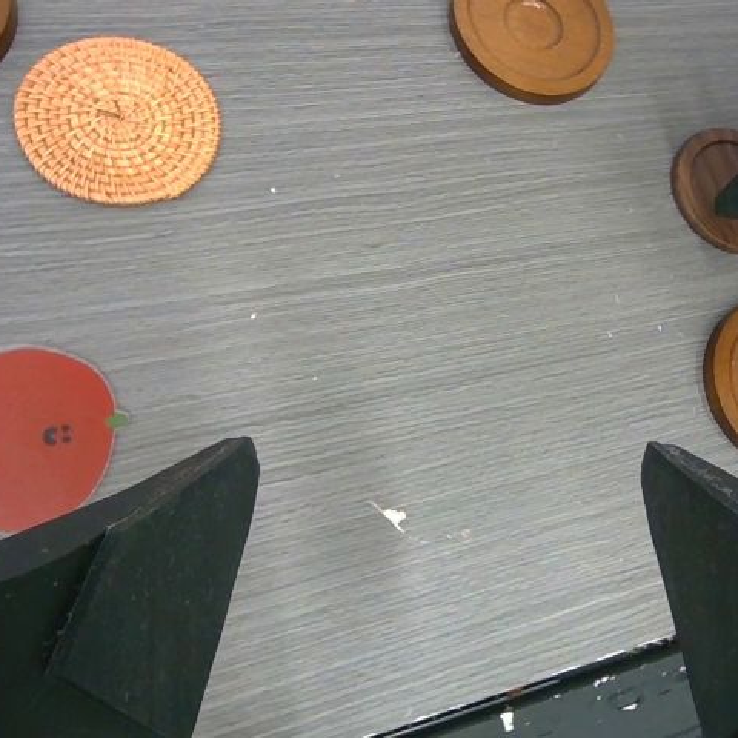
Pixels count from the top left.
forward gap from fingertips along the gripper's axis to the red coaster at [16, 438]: 9.1 centimetres
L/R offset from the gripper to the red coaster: Left by 20.3 centimetres
